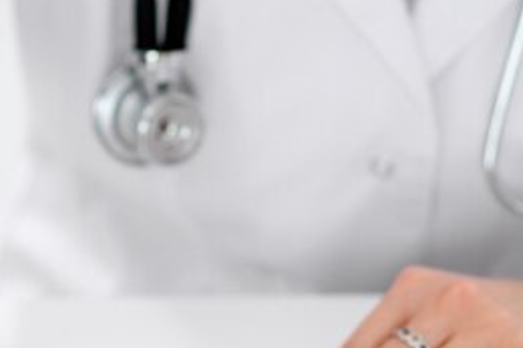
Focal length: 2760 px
Question: Quick one: depth of the stethoscope chest piece? Answer in a sentence.
Answer: The stethoscope chest piece lies at roughly 126cm from the camera.

Question: So how far away from us is pixel (359, 171) in this picture? Tell me briefly.
Answer: Pixel (359, 171) has a depth from the camera of 131cm.

Question: Checking: how far is pixel (511, 250) from my camera right now? Tell me briefly.
Answer: Along the camera's viewing axis, pixel (511, 250) is 137cm out.

Question: Pixel (401, 248) — depth? Tell me briefly.
Answer: The camera sees pixel (401, 248) at a depth of 135cm.

Question: need distance pixel (359, 171) to the stethoscope chest piece at (149, 111)
Answer in a sentence.
Answer: The real-world distance between pixel (359, 171) and the stethoscope chest piece at (149, 111) is approximately 11cm.

Question: Checking: how far is pixel (87, 190) from my camera right now? Tell me briefly.
Answer: The camera depth at pixel (87, 190) is 139cm.

